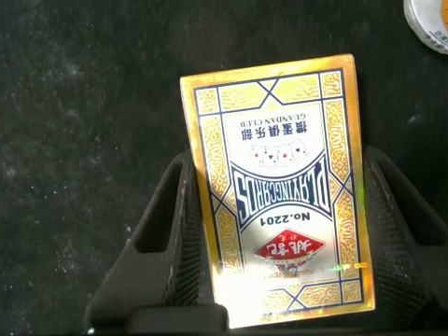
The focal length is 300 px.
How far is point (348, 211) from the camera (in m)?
0.12
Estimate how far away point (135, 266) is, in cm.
7.8
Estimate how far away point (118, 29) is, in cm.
11.9
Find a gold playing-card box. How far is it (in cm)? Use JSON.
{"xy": [273, 119], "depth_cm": 11.0}
